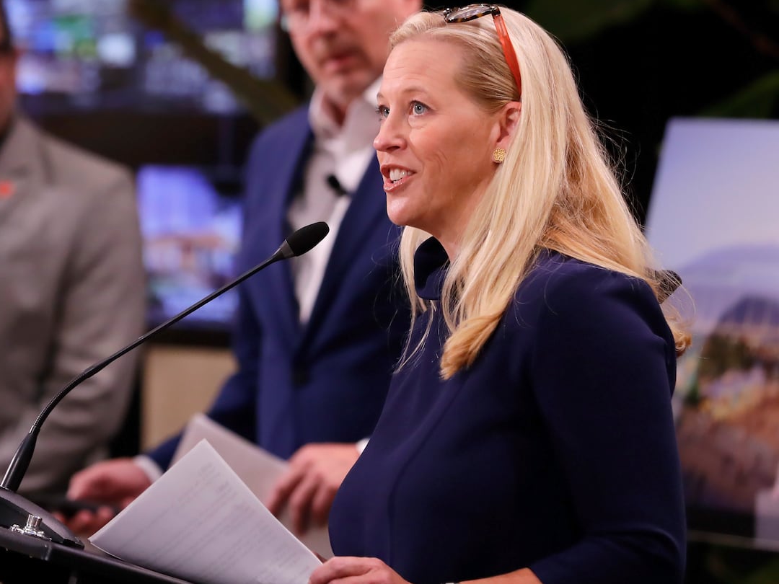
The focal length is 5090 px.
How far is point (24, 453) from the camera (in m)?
4.711
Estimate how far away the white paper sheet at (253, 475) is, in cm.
498.5
